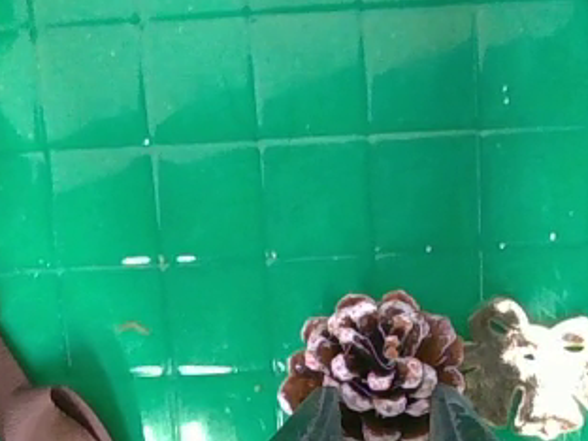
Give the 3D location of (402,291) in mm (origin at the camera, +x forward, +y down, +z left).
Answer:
(175, 17, -26)

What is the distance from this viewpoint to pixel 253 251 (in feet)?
0.59

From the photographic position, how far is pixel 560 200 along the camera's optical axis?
168 mm

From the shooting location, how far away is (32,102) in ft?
0.62

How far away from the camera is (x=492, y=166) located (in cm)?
17.0

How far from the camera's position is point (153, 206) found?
18.4 cm

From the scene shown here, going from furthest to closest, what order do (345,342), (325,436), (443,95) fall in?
(443,95), (345,342), (325,436)

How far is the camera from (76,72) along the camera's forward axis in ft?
0.61

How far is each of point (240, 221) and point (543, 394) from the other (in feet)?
0.27

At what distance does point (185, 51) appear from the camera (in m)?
0.18

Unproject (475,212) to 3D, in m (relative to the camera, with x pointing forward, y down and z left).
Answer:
(0.172, -0.002, -0.043)

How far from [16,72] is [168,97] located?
37 mm

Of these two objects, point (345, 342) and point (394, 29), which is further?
point (394, 29)

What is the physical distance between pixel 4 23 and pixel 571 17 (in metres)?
0.13

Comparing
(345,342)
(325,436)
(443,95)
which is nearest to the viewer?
(325,436)

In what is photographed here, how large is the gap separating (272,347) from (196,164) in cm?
4.7

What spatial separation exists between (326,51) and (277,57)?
0.01 metres

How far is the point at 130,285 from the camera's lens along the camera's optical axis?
18.6 centimetres

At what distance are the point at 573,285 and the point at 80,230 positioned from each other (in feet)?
0.39

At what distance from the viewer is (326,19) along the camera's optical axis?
176mm

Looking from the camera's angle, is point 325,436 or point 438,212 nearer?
point 325,436

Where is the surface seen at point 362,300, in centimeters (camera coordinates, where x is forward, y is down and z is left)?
(15.4, 1.7, -1.5)
